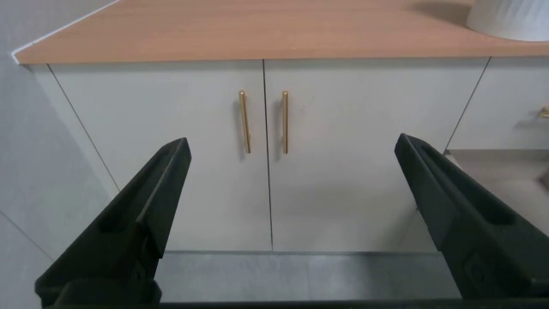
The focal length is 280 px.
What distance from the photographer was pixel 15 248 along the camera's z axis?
47.4cm

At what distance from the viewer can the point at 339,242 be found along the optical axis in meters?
0.85

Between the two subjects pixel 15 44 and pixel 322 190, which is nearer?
pixel 15 44

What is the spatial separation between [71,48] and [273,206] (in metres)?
0.55

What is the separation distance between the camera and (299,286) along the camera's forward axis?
2.974 feet

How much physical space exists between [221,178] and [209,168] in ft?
0.13

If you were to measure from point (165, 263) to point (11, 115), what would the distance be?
67.6 cm

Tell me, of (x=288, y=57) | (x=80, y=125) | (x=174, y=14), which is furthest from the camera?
(x=174, y=14)

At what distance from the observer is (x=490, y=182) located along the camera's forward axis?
2.292 ft

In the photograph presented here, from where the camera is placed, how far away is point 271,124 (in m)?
0.56

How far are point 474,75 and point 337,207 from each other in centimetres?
42.3

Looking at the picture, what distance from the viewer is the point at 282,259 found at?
3.205ft

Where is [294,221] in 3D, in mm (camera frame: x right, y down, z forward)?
(64, 171, 782)

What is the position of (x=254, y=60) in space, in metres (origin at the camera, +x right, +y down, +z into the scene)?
(-0.030, -0.175, 0.475)

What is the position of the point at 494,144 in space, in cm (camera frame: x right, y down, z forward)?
(49.0, -3.8, 58.9)

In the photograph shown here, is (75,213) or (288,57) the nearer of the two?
(288,57)

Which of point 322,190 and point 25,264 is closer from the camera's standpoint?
point 25,264

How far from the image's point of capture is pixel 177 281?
36.53 inches

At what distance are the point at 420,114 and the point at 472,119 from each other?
4.54 inches

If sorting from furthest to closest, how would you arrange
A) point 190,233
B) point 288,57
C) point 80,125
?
point 190,233 → point 80,125 → point 288,57

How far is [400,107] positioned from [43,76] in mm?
682

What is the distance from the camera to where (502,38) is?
461mm

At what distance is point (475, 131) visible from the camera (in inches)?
22.42
